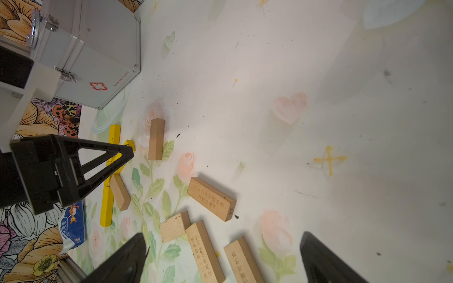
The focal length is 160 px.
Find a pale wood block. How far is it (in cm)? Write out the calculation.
Pixel: (246, 270)
Opposite edges: (232, 269), (254, 259)
Size in pixels = √((254 − 232)² + (269 − 259)²) = 24 px
True size ≈ 2.8 cm
Depth = focal length × true size ÷ size in pixels = 160 × 2.8 ÷ 24 = 18.7 cm
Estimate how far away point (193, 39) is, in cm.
29.7
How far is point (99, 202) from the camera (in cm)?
46.0
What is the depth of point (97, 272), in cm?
6.5
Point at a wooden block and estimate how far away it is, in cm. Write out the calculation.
Pixel: (206, 260)
Opposite edges: (194, 257), (214, 250)
Size in pixels = √((214 − 194)² + (257 − 250)²) = 21 px
True size ≈ 2.9 cm
Depth = focal length × true size ÷ size in pixels = 160 × 2.9 ÷ 21 = 22.1 cm
